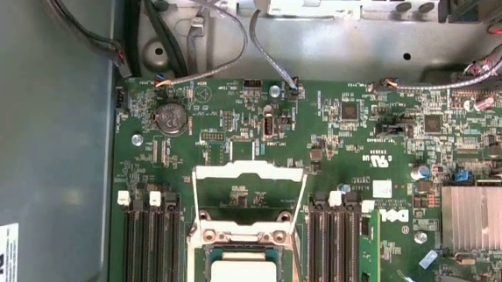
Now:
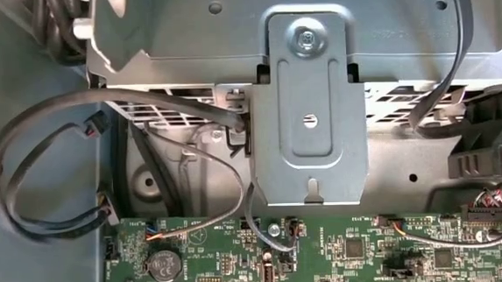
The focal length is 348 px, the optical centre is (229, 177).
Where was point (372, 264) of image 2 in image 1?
[366, 127]
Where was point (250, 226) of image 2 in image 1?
[252, 87]
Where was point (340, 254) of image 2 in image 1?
[336, 116]
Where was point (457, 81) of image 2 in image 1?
out of view
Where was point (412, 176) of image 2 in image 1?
[406, 55]
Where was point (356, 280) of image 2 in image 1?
[350, 141]
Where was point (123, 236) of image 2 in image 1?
[133, 94]
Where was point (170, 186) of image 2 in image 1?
[178, 54]
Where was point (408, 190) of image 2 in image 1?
[402, 67]
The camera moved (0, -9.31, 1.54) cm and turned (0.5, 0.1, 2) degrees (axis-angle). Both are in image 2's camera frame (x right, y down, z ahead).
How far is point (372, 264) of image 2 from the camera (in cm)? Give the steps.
Match in image 1: (366, 127)
Lens distortion: small
Without the rotation = (366, 127) rotated by (-0.5, -0.1, -2) degrees = (363, 125)
Shift in y = 125 - 264 = -139 px
Pixels from centre = 125 - 177 = -52 px
Depth = (focal length * move down - pixels from centre * move ahead) / shift = (348 * (-9.31) - (-52) * 1.54) / (-139) = (-3239.88 - (-80.08)) / (-139) = -3159.8 / (-139) = 22.7 cm
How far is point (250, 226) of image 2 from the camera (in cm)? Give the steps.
Match in image 1: (252, 87)
Lens distortion: small
Without the rotation = (252, 87) rotated by (-0.5, -0.1, -2) degrees = (248, 90)
Shift in y = 90 - 226 = -136 px
Pixels from centre = 90 - 177 = -87 px
Depth = (focal length * move down - pixels from centre * move ahead) / shift = (348 * (-9.31) - (-87) * 1.54) / (-136) = (-3239.88 - (-133.98)) / (-136) = -3105.9 / (-136) = 22.8 cm
